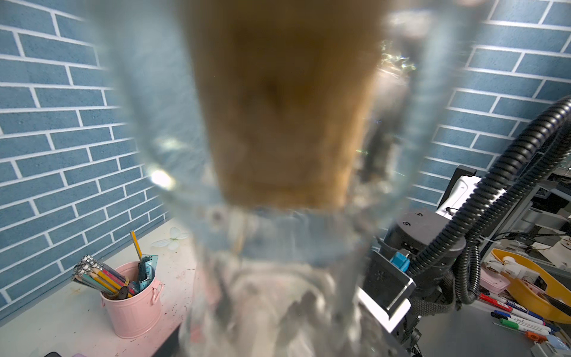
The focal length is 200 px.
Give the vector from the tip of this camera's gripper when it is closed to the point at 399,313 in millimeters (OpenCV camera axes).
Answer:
(71, 16, 22)

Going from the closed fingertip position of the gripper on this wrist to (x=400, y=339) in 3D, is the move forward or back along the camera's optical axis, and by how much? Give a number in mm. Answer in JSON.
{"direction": "back", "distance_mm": 22}

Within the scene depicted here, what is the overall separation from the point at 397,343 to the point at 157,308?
52.4cm

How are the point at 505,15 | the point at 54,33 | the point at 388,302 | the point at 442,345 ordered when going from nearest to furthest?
the point at 388,302
the point at 54,33
the point at 505,15
the point at 442,345

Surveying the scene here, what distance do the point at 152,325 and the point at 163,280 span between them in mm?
123

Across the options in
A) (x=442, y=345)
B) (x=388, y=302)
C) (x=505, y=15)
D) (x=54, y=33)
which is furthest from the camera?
(x=442, y=345)

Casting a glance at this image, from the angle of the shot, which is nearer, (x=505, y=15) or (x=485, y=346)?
(x=505, y=15)

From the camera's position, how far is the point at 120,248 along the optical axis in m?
0.636

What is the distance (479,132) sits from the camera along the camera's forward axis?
51.3 cm

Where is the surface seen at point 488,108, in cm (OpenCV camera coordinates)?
(51.4, -19.2, 48.9)

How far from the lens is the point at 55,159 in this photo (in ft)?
1.471

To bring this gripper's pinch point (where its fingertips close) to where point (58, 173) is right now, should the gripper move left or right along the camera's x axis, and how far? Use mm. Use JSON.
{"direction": "left", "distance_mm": 508}

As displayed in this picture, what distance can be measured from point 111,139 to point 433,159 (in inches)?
35.29

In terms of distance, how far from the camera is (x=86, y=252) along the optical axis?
557mm

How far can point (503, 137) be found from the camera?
19.76 inches

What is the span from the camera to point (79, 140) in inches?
18.88

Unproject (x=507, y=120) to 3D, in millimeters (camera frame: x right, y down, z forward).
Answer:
(558, -163, 487)

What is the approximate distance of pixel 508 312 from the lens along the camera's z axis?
59.3 cm

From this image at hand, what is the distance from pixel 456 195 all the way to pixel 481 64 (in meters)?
0.344

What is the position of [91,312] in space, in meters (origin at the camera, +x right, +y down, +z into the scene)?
(-0.428, 0.257, 0.453)

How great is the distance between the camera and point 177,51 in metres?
0.111

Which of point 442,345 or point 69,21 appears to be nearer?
point 69,21

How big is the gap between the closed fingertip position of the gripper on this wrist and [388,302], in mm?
69

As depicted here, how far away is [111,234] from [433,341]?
0.940 m

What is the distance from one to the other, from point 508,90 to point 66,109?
100.7 centimetres

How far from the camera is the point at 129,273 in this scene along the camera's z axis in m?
0.447
